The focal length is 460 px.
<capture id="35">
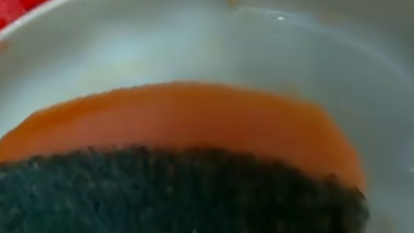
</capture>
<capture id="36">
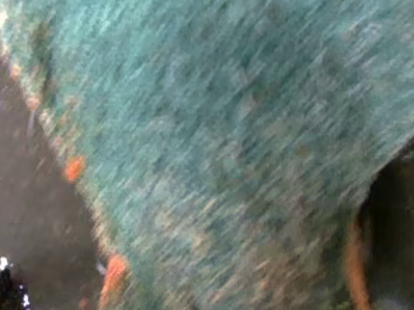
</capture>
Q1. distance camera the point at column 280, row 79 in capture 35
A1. 4.7 inches.

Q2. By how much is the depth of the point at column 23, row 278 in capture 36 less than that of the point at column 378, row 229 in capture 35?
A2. 1.4 inches.

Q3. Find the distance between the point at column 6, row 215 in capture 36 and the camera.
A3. 3.8 inches.

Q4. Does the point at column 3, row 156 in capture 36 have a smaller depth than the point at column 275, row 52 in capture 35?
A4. Yes.

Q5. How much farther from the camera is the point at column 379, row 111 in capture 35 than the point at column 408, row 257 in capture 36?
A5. 1.2 inches.

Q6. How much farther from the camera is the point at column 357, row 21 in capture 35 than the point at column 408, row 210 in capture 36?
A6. 0.9 inches.

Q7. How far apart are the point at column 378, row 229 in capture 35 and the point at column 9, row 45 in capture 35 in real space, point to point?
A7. 4.4 inches.

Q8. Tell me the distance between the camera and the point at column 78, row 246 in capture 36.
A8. 3.9 inches.

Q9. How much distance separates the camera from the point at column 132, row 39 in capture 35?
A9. 4.3 inches.

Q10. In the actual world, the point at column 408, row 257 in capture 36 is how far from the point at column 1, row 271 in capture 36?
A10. 3.4 inches.

